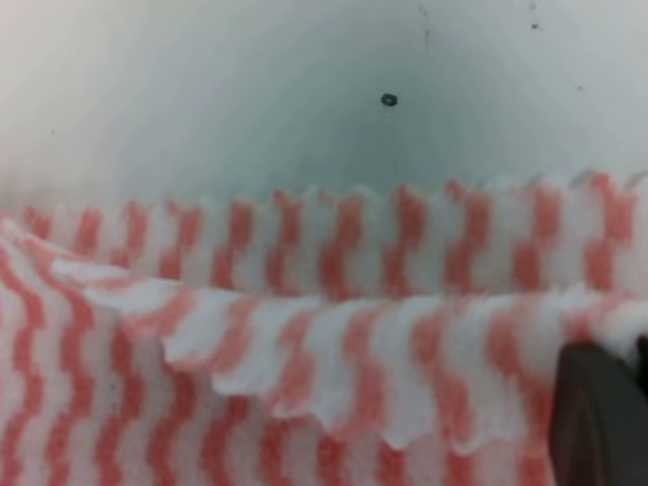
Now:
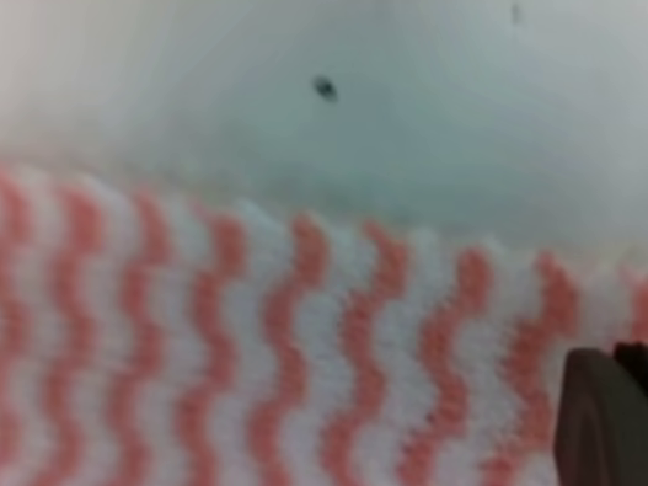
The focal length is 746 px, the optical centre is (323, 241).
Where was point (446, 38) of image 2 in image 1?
[473, 27]
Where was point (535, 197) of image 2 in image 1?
[562, 144]
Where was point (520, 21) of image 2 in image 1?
[532, 6]
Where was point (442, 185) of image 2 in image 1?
[480, 144]
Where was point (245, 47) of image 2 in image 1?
[310, 56]
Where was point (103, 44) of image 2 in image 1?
[200, 69]
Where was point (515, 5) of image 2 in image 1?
out of view
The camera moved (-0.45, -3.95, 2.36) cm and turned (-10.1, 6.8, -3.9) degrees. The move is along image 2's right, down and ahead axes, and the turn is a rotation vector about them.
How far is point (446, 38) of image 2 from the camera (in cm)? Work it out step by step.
Match in image 1: (473, 27)
Lens distortion: small
Without the rotation = (473, 27) rotated by (10.1, -6.8, 3.9) degrees = (409, -110)
Parallax in y = -110 - 38 = -148 px
Pixels from centre = -110 - 241 = -351 px
Depth = (focal length × move down - pixels from centre × move ahead) / parallax = (746 × (-3.95) - (-351) × 2.36) / (-148) = (-2946.7 - (-828.36)) / (-148) = -2118.34 / (-148) = 14.3 cm
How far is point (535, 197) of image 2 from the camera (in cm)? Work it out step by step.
Match in image 1: (562, 144)
Lens distortion: small
Without the rotation = (562, 144) rotated by (10.1, -6.8, 3.9) degrees = (485, 25)
Parallax in y = 25 - 197 = -172 px
Pixels from centre = 25 - 241 = -216 px
Depth = (focal length × move down - pixels from centre × move ahead) / parallax = (746 × (-3.95) - (-216) × 2.36) / (-172) = (-2946.7 - (-509.76)) / (-172) = -2436.94 / (-172) = 14.2 cm
